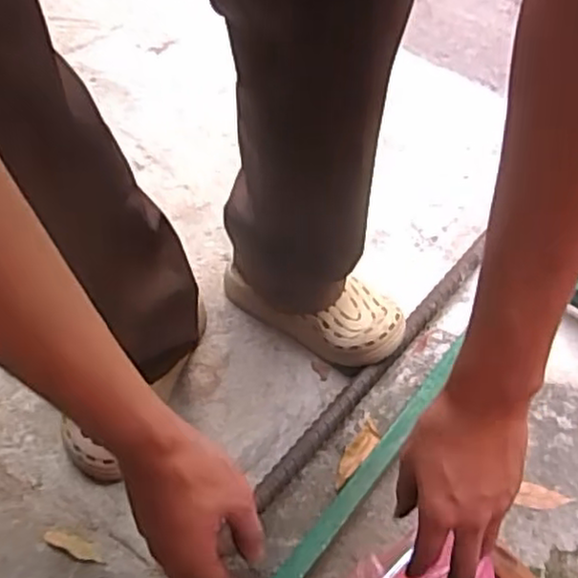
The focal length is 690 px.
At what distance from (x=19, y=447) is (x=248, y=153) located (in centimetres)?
42.8

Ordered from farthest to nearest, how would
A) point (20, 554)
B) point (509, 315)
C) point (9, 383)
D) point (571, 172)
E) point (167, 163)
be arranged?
point (167, 163) → point (9, 383) → point (20, 554) → point (509, 315) → point (571, 172)

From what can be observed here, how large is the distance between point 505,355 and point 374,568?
27.8 centimetres

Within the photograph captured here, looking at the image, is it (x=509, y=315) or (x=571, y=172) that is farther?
(x=509, y=315)

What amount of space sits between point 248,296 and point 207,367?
111 mm

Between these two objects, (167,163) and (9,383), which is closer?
(9,383)

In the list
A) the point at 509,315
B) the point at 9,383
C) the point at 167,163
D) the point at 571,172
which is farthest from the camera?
the point at 167,163

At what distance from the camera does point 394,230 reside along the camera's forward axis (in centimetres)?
100.5

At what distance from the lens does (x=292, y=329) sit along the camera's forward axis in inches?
35.40

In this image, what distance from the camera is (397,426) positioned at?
77.1cm

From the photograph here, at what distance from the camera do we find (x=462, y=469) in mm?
408

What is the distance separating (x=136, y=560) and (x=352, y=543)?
0.783 feet

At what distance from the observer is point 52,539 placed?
0.743m

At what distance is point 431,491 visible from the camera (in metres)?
0.416

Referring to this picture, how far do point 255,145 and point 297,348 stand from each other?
0.286m

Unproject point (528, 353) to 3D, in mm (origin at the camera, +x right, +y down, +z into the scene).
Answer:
(138, 37, 388)

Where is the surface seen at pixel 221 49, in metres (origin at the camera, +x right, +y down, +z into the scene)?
(-0.106, -0.380, 1.261)

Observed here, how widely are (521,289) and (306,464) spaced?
445 mm

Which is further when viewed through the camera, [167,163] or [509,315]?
[167,163]

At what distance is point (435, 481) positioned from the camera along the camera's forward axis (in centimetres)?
41.5

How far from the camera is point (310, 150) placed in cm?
61.3

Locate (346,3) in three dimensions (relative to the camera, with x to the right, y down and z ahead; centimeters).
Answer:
(4.3, -19.5, 53.8)

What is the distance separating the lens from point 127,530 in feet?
2.473
